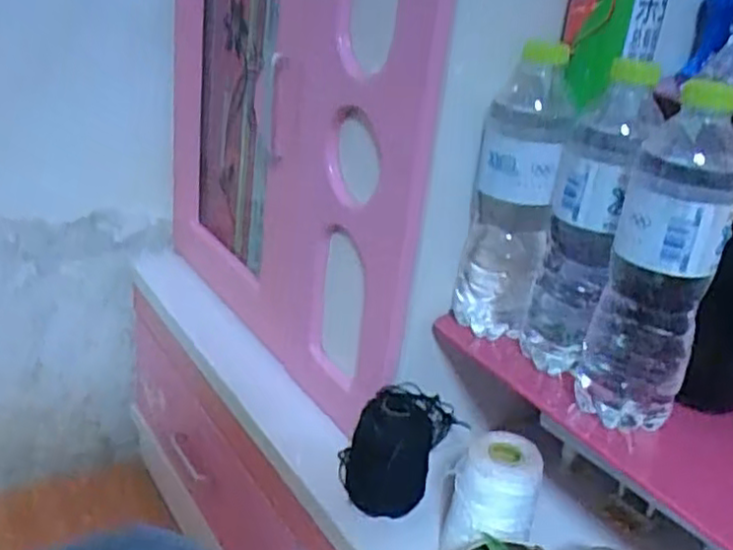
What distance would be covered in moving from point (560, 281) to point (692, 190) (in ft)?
0.399

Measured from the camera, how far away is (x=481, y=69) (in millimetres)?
578

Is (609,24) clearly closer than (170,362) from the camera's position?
Yes

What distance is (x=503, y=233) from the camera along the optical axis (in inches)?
20.75

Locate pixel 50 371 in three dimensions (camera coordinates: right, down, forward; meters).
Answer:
(-0.419, 0.128, 0.965)

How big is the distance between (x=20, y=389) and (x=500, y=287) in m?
0.707

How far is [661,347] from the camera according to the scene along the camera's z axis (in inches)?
18.05

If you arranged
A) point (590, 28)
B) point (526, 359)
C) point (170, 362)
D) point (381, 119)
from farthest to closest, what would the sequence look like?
point (170, 362) → point (381, 119) → point (526, 359) → point (590, 28)

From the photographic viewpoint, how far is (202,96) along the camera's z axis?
35.56 inches

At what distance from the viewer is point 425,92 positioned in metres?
0.677

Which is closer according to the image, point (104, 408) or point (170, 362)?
point (170, 362)

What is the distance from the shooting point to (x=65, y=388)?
0.982 meters

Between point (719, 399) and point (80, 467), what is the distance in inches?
32.90

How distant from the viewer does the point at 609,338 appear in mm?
486

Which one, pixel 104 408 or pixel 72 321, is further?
pixel 104 408

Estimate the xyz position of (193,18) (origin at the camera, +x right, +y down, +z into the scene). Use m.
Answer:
(-0.204, -0.302, 0.855)

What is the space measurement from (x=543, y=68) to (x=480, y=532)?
32.5 centimetres

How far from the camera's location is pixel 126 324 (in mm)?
953

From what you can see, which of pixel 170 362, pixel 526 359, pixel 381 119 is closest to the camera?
pixel 526 359

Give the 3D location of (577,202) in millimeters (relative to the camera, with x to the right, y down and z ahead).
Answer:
(138, -47, 474)

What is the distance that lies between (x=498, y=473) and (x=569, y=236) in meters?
0.175

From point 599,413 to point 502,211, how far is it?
15.4cm

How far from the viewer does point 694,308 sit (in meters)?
0.436
